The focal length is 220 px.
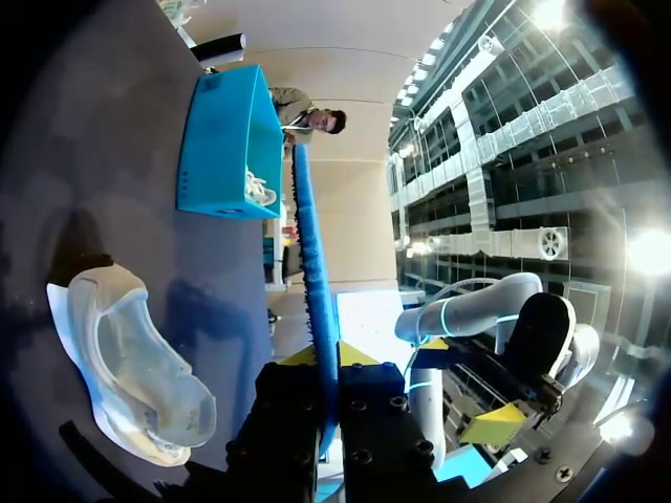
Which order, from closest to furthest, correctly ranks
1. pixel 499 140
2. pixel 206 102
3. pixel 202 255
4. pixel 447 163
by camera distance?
pixel 206 102
pixel 202 255
pixel 499 140
pixel 447 163

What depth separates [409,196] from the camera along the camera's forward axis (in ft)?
22.002

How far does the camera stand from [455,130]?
4.477 meters

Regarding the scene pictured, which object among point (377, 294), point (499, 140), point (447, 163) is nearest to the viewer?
point (377, 294)

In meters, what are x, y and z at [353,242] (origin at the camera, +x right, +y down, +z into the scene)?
(0.232, -0.162, 2.485)

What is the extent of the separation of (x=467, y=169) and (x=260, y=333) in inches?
211.32

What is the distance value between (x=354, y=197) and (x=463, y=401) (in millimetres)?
6160

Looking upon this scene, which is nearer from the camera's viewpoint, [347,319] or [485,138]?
[347,319]

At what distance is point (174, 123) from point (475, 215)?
17.729 ft

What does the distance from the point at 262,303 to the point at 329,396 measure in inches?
37.20

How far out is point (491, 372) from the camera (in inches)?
6.07

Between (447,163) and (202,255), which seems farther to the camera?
(447,163)

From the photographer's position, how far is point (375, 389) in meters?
0.072

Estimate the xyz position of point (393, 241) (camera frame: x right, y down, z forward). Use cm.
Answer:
(70.6, -18.1, 252.3)

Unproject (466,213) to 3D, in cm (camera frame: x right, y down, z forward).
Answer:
(337.3, -111.4, 483.9)

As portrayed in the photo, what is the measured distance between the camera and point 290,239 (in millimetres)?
2081

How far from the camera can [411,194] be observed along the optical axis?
21.649 ft

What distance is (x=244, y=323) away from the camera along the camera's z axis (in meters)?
0.685

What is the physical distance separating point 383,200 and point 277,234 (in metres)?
1.421

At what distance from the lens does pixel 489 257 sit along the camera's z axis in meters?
4.383

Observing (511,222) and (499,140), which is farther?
(511,222)

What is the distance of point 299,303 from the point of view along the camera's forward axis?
2.260m

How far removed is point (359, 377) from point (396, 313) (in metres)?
2.106
